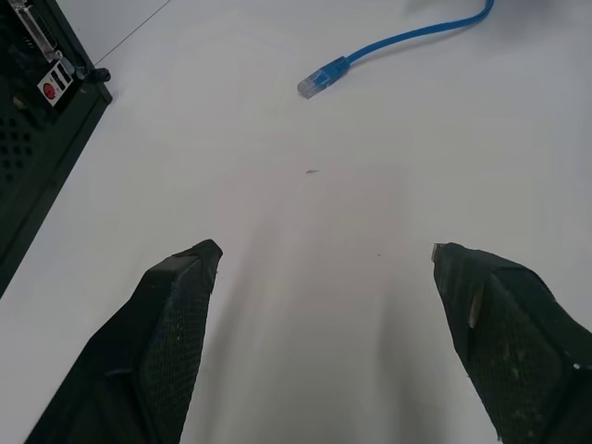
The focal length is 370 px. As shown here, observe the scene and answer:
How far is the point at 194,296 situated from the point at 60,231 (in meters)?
0.166

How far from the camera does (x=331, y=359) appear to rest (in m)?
0.143

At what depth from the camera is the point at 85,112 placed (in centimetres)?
25.0

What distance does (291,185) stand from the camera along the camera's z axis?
0.659 ft

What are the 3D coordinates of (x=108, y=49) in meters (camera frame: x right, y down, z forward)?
(-0.163, -0.153, 0.314)

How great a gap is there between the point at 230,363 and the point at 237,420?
0.071ft

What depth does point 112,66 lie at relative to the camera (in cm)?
30.1

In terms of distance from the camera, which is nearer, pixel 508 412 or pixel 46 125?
pixel 508 412

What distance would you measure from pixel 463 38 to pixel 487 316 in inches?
9.94

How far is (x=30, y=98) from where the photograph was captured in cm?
20.7

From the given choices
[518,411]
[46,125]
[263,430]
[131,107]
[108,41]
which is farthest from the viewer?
[108,41]

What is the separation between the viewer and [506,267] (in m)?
0.075

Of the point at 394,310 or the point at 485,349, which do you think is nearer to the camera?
the point at 485,349

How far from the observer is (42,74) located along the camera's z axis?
0.708 feet

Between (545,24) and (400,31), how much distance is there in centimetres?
10.1

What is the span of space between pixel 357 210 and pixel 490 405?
12.1cm

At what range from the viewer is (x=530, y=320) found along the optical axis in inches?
2.44

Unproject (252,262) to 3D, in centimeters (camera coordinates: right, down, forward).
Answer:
(-2.1, 1.9, 17.6)

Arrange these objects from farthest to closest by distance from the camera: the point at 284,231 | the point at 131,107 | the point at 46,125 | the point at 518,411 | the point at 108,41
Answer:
the point at 108,41, the point at 131,107, the point at 46,125, the point at 284,231, the point at 518,411

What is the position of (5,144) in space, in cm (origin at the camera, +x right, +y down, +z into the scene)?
(-15.4, -4.2, 19.0)

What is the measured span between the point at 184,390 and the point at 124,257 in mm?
133

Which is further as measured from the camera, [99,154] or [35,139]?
[99,154]

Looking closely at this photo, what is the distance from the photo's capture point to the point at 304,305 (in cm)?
15.9
